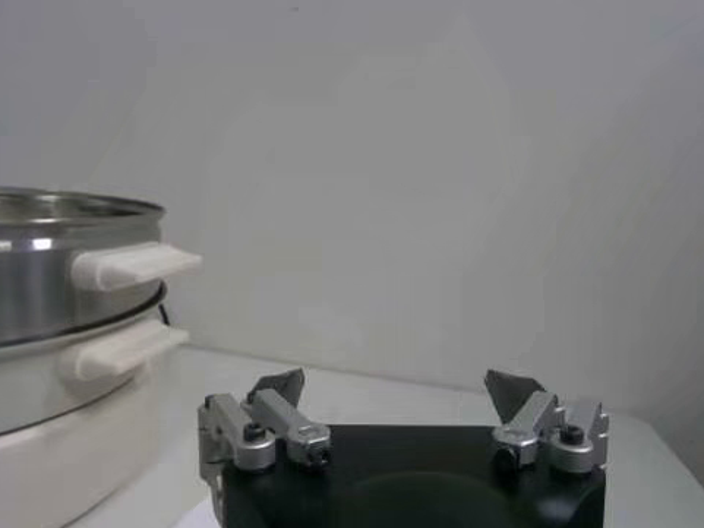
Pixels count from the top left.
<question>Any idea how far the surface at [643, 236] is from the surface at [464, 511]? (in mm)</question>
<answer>The distance of the surface at [643, 236] from the surface at [464, 511] is about 528 mm.</answer>
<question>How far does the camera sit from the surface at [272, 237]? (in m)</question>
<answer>The camera is separated from the surface at [272, 237] by 0.645 m.</answer>
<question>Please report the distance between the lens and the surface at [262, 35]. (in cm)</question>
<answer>Looking through the camera, the surface at [262, 35] is about 60.5 cm away.</answer>
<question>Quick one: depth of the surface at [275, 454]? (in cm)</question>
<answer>The surface at [275, 454] appears at a camera distance of 14.5 cm.</answer>
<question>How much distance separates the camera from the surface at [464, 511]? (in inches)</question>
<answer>The surface at [464, 511] appears at a camera distance of 4.7 in.</answer>
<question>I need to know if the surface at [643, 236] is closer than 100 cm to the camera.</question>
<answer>yes</answer>
